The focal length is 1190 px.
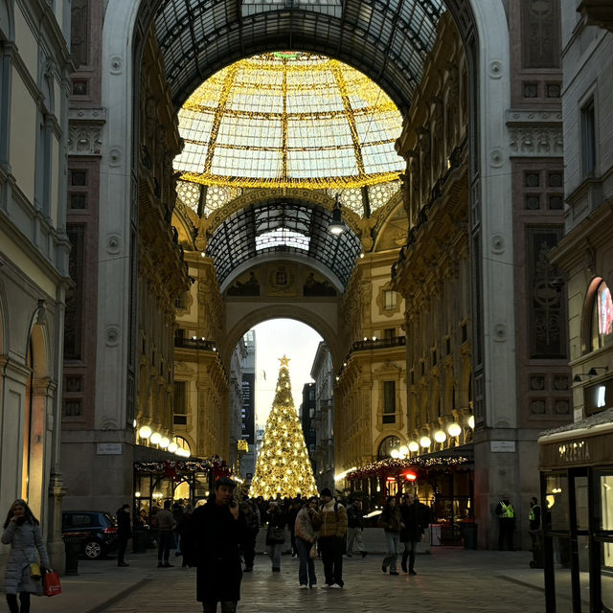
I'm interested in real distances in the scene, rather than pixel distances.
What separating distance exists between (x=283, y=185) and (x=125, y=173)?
4159cm

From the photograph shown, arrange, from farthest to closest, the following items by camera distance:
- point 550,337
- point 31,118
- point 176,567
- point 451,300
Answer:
point 451,300, point 550,337, point 176,567, point 31,118

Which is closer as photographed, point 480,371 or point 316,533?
point 316,533

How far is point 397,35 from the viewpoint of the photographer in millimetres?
51500

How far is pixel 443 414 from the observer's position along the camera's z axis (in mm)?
44406

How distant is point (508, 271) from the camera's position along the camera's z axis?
114 ft

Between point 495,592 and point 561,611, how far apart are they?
7719mm

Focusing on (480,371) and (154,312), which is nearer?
(480,371)

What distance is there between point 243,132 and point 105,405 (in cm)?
4335

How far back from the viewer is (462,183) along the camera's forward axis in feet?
129

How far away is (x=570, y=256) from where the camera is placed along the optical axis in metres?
23.6

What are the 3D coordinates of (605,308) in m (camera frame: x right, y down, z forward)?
(5.53, 0.04, 21.91)

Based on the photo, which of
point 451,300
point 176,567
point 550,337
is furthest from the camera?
point 451,300

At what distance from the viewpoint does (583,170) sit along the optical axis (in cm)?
2314

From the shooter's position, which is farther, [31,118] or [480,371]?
[480,371]

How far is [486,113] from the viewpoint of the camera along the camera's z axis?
35438mm

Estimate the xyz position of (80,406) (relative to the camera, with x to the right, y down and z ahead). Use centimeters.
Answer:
(-648, 288, 3406)

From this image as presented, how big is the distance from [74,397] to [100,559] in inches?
208

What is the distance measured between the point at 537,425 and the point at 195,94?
4341 centimetres

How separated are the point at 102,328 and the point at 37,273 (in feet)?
40.7

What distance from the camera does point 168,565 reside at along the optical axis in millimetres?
28438

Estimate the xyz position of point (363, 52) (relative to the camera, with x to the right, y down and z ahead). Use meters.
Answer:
(2.67, -11.90, 55.44)

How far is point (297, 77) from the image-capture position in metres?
73.3
